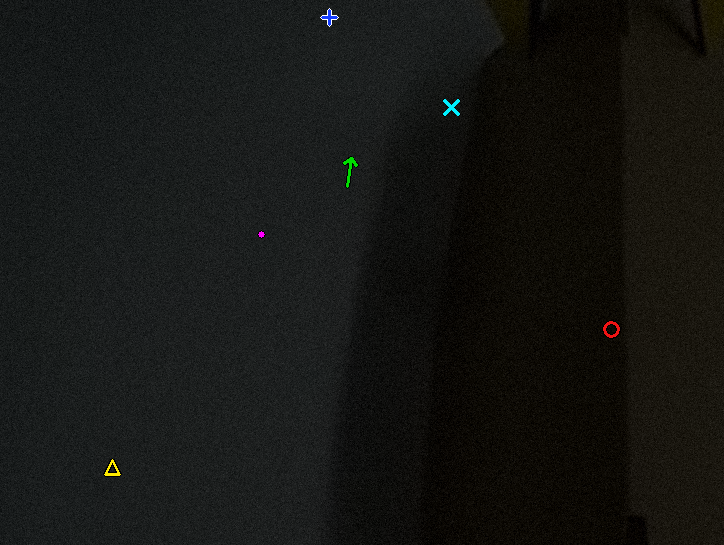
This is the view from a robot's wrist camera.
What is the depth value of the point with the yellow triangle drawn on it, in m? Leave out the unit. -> 0.140
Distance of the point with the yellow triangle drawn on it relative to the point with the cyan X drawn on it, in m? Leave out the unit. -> 0.185
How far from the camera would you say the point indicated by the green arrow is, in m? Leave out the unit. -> 0.208
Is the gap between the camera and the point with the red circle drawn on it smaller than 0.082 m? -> no
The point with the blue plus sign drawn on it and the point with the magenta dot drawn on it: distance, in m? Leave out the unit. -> 0.106
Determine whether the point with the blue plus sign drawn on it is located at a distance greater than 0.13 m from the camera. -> yes
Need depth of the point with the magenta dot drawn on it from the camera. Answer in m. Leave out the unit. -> 0.184
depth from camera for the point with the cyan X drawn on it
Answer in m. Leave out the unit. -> 0.239
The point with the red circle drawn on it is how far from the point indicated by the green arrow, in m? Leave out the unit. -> 0.125
